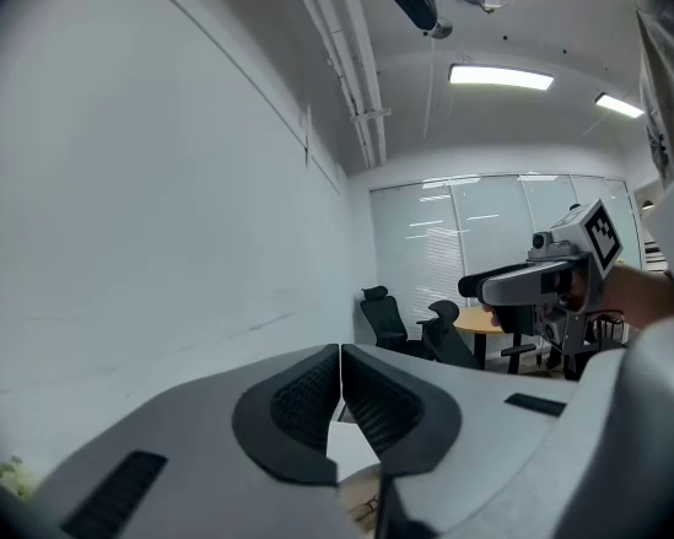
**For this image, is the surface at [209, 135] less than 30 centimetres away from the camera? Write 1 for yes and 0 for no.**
0

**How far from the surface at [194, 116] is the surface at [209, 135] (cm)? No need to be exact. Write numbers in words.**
eight centimetres

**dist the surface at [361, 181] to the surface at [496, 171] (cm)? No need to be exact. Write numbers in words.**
one hundred eighty-three centimetres

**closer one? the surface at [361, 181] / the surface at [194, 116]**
the surface at [194, 116]

